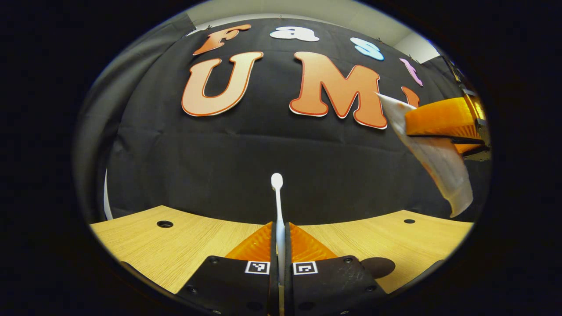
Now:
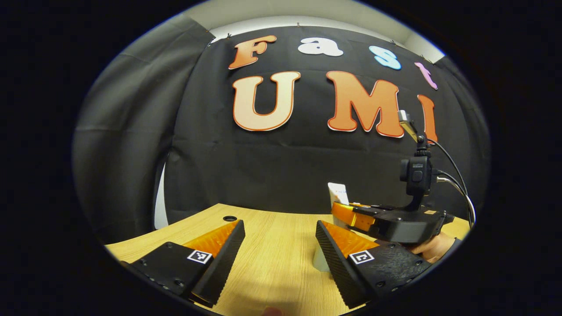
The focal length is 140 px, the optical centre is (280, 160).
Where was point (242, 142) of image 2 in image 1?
[186, 131]
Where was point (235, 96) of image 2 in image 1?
[189, 79]
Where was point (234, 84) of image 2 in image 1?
[192, 68]
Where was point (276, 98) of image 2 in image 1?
[230, 78]
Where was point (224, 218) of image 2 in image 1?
[158, 223]
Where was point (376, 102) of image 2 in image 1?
[353, 86]
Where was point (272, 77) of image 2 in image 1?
[231, 58]
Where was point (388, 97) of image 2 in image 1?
[368, 83]
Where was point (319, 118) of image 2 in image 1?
[280, 100]
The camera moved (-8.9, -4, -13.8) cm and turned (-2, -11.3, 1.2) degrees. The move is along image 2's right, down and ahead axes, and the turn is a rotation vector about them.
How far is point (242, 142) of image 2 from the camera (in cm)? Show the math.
Match in image 1: (186, 131)
Lens distortion: too large to triangulate
Estimated depth ≈ 60.2 cm
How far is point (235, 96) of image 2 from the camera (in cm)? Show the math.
Match in image 1: (189, 79)
Lens distortion: too large to triangulate
Estimated depth ≈ 59.0 cm
